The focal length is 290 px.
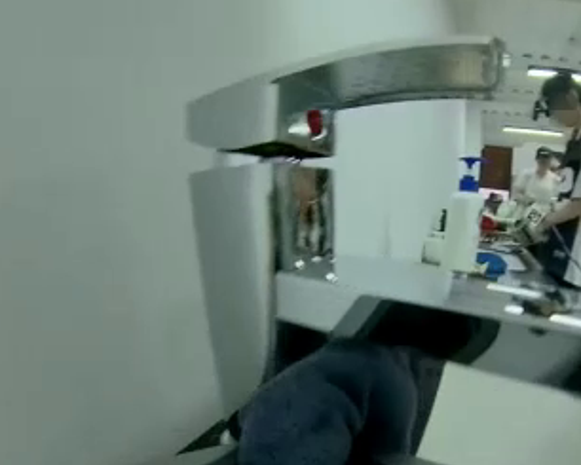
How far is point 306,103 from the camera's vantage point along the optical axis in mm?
90

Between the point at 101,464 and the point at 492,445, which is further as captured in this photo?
the point at 492,445

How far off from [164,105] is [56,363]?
13.7 cm

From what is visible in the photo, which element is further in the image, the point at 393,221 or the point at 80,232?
the point at 393,221

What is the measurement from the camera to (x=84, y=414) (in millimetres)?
102

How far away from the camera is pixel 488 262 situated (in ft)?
2.84

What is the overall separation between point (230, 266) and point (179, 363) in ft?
0.33

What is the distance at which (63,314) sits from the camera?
4.00 inches

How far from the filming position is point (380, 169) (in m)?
0.48

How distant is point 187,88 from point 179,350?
0.504 feet

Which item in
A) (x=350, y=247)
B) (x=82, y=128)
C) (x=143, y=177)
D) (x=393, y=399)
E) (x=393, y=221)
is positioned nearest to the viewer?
(x=393, y=399)

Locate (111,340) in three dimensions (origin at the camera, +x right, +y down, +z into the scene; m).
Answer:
(-0.089, 0.050, 0.120)

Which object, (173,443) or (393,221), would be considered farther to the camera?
(393,221)

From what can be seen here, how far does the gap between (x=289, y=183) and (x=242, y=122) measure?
0.02 metres

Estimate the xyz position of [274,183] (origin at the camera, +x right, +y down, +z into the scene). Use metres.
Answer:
(-0.005, -0.015, 0.088)

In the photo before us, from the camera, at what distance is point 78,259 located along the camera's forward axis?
0.361ft

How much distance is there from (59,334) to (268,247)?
0.334ft

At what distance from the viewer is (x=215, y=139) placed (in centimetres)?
9.3

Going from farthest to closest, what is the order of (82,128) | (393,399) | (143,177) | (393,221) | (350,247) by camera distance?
(393,221), (350,247), (143,177), (82,128), (393,399)

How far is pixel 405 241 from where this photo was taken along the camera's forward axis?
2.314ft

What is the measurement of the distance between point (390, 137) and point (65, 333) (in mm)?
555

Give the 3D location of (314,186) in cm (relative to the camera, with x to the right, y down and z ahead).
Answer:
(0.8, -1.6, 10.1)

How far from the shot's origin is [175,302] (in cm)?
15.4
